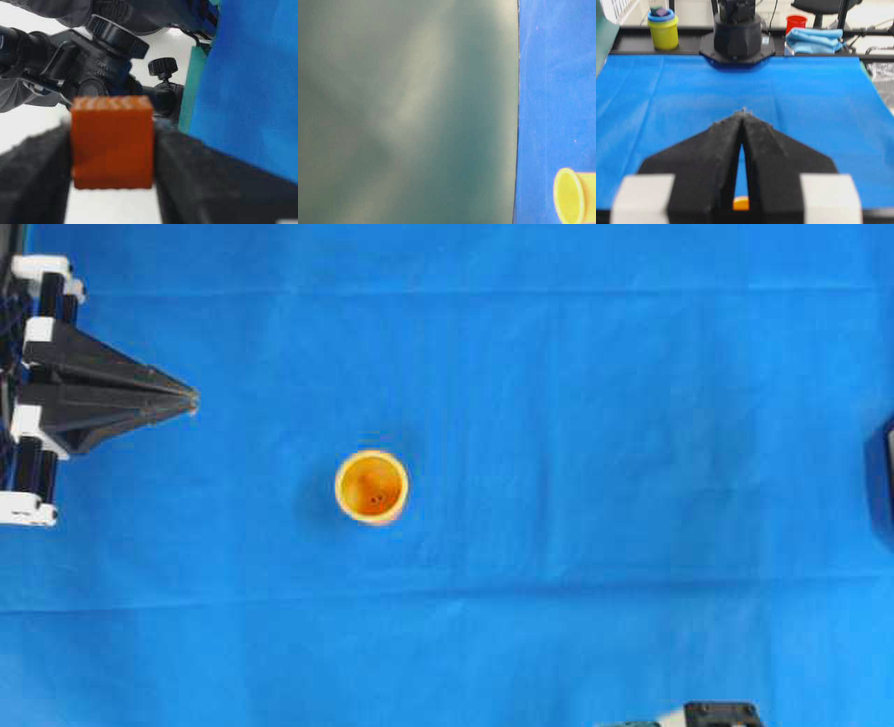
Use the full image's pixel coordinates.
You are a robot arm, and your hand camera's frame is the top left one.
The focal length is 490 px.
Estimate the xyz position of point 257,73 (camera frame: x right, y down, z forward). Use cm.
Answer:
(9.2, -3.3, 42.8)

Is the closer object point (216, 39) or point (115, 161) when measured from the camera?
point (115, 161)

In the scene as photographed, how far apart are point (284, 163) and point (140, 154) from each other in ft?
0.982

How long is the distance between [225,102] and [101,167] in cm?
29.1

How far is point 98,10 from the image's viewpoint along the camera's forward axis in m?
1.450

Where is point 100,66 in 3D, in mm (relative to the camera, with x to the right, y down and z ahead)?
(-30, -28, 308)

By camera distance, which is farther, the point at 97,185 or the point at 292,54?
the point at 292,54

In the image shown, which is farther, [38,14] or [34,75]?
[38,14]

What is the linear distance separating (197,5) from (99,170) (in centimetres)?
17.2

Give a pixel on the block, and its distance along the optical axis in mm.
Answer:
(110, 142), 147 mm

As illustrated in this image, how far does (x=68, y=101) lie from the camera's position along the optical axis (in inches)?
12.65

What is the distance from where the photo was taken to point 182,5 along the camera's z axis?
0.858 ft

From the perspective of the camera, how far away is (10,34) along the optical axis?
0.964ft

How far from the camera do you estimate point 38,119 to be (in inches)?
52.81

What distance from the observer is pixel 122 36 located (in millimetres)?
309

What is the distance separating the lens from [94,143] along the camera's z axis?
0.481 feet

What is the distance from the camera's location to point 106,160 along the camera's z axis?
14.9 cm

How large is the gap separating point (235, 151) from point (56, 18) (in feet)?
3.148
